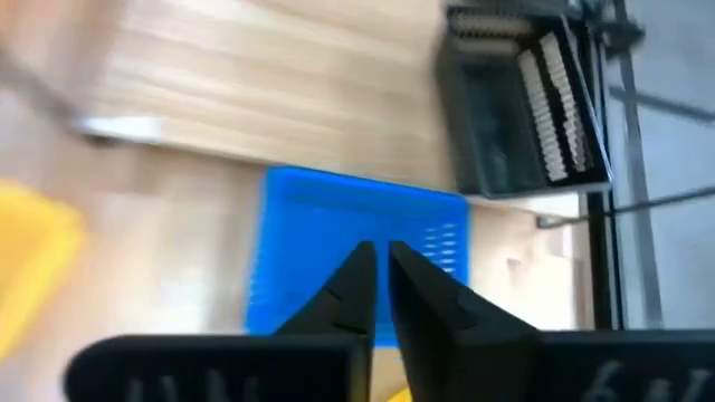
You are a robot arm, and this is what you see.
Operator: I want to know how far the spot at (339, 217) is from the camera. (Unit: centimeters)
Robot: ~30.9 cm.
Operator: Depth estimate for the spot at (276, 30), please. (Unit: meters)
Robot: ~0.303 m.
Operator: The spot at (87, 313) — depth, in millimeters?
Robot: ~260 mm.
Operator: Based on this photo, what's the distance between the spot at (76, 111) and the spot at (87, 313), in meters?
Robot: ~0.158 m.
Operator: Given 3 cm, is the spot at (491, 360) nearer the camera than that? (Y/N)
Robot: N.
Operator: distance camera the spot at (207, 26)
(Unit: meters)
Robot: ~0.289 m.
